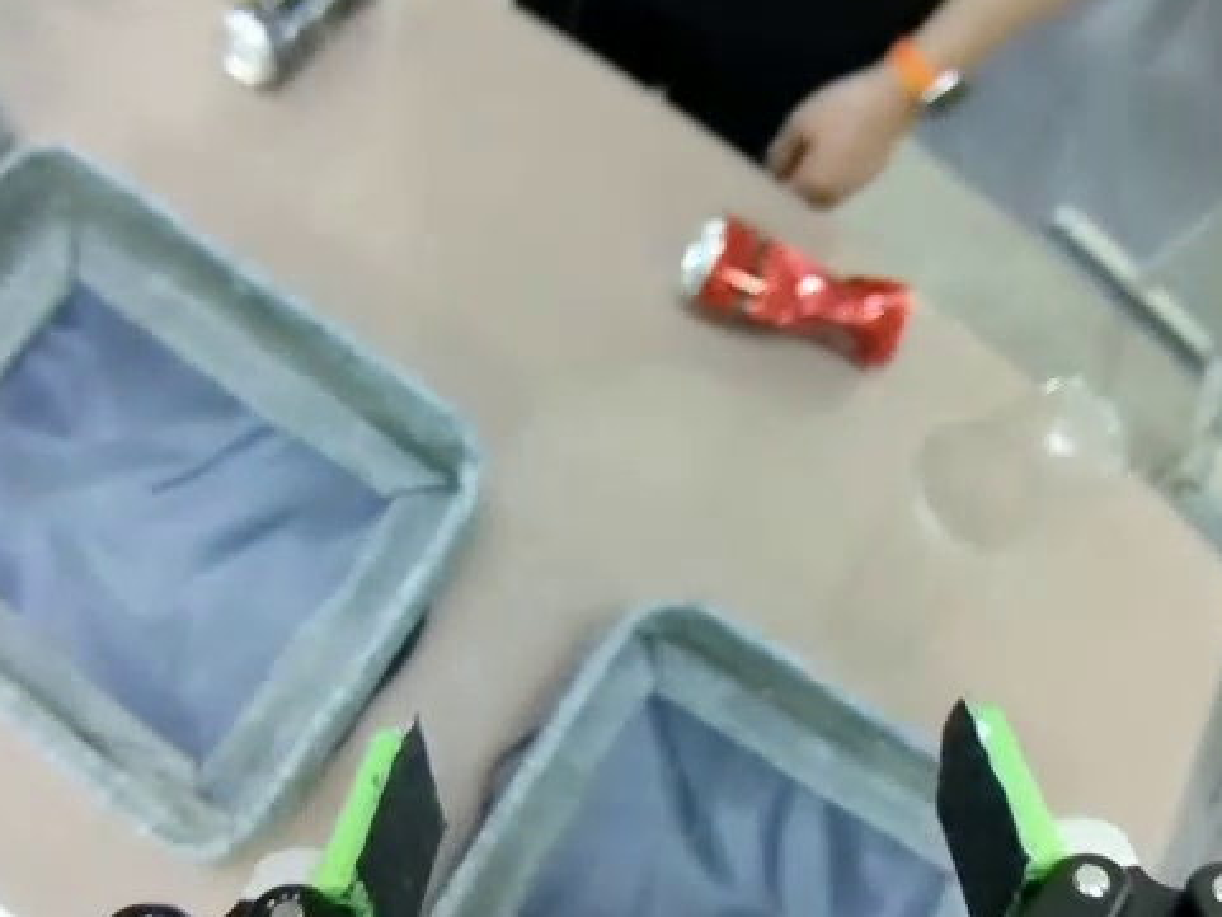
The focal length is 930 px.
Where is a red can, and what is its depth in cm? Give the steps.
Location: (745, 275)
Edge pixels: (686, 250), (901, 336)
Size in the image = sqrt((901 - 686)**2 + (336 - 250)**2) = 232 px
Actual size ~ 12.9 cm
Depth = focal length * actual size / size in the image = 930 * 12.9 / 232 = 51.7 cm
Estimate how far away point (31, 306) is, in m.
0.410
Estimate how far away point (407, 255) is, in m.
0.487
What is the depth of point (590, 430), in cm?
48.6
